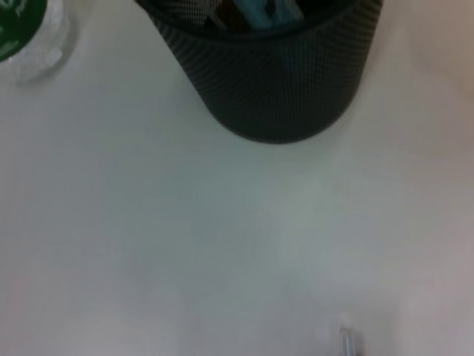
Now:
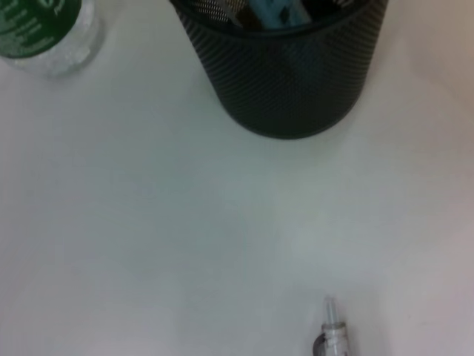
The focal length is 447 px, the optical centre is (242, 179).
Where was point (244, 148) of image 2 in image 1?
[233, 154]
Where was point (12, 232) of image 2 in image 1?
out of view
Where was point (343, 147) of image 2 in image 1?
[340, 149]
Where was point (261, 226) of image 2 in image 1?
[254, 239]
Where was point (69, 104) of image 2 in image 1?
[42, 112]
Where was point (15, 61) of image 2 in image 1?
out of view
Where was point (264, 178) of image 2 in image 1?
[256, 186]
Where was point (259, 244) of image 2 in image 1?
[253, 258]
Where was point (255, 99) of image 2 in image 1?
[242, 103]
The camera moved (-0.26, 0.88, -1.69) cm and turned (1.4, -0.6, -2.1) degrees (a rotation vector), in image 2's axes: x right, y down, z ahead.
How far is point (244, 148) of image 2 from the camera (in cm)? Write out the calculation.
Match in image 1: (233, 154)
Lens distortion: small
With the camera's turn undone = (233, 154) rotated by (-1.4, 0.6, 2.1) degrees = (238, 165)
Shift in y = 165 - 148 = 17 px
Pixels from centre = 165 - 179 = -14 px
Depth = (focal length · move down - pixels from centre · move ahead) / shift = (447 · 0.88 - (-14) · (-1.69)) / 17 = (393.36 - 23.66) / 17 = 369.7 / 17 = 21.7 cm
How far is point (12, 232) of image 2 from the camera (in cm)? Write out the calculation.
Match in image 1: out of view, so can't triangulate
Depth ≈ 22.9 cm
